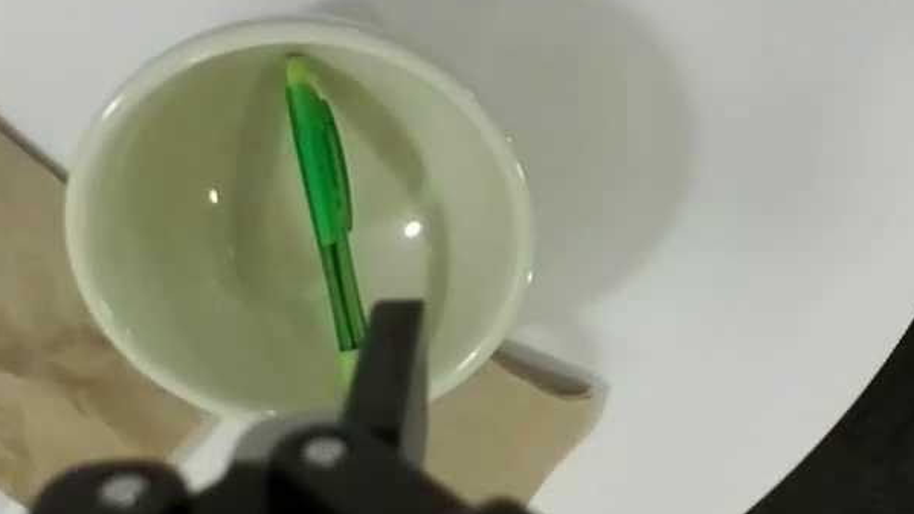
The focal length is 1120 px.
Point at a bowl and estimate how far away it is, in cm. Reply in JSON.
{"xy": [189, 235], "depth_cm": 35.9}
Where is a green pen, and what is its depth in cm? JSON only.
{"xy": [312, 118], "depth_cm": 34.3}
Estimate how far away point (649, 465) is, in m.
0.462
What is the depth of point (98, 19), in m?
0.345
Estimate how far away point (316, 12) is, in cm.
35.1
